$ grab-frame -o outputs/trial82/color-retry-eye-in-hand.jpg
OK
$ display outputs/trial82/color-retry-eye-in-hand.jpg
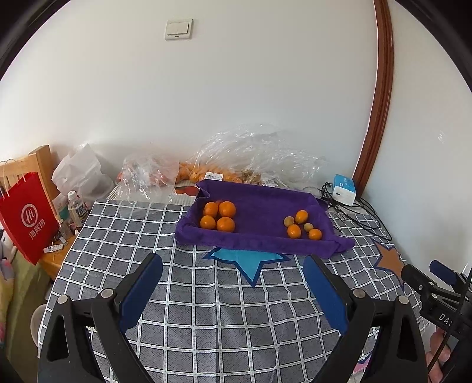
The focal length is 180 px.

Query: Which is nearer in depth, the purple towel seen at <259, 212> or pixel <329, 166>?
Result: the purple towel seen at <259, 212>
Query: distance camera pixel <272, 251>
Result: roughly 368 mm
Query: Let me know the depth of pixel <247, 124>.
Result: roughly 572 mm
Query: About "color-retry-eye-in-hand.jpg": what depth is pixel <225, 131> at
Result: roughly 580 mm
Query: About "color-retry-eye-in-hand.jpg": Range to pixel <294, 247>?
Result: roughly 361 mm
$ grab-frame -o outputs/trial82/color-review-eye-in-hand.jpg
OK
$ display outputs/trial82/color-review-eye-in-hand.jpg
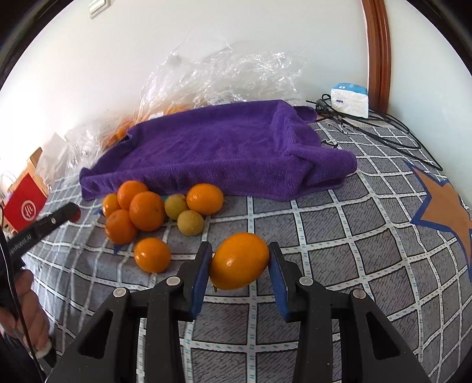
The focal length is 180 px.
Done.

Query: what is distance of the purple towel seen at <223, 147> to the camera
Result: roughly 256 mm
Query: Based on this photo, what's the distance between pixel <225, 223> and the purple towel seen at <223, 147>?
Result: roughly 132 mm
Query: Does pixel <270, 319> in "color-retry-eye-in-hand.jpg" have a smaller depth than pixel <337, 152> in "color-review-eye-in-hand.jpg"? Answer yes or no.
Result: no
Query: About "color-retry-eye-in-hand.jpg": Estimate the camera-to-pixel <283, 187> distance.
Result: roughly 553 mm
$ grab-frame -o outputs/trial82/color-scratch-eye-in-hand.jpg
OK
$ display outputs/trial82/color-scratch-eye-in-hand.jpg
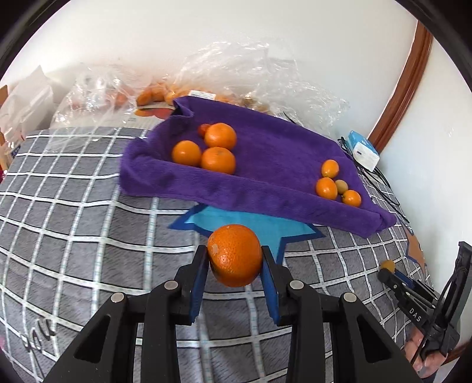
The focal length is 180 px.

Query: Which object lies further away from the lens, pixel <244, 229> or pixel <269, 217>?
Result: pixel <269, 217>
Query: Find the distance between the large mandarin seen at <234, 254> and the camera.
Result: roughly 96 mm
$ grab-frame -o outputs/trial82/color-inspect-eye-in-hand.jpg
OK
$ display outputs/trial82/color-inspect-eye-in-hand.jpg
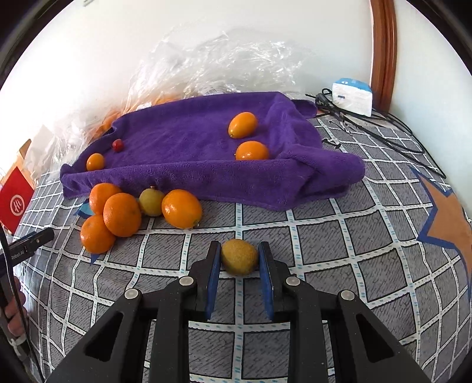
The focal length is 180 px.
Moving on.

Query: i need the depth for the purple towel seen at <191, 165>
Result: roughly 147 mm
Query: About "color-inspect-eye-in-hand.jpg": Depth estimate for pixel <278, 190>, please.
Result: roughly 142 mm
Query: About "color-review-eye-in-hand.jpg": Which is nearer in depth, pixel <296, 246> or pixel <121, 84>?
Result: pixel <296, 246>
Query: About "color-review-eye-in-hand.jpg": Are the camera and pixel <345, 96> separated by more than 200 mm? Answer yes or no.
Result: yes
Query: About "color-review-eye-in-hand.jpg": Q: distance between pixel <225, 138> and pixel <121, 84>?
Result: roughly 456 mm
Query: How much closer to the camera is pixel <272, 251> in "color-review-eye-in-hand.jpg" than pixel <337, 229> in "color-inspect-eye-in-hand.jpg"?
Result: 26 mm
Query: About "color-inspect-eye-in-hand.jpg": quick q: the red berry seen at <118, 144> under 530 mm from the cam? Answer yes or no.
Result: yes
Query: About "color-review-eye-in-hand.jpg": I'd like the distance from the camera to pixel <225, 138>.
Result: roughly 277 mm
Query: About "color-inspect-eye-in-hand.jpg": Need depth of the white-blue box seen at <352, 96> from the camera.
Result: roughly 269 mm
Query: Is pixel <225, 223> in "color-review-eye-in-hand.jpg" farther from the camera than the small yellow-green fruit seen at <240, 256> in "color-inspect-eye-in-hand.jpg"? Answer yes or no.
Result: yes
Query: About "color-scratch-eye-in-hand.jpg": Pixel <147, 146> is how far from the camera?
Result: roughly 154 mm
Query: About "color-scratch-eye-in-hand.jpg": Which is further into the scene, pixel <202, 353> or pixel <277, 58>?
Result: pixel <277, 58>
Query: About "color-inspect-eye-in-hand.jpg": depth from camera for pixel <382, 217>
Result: roughly 120 mm
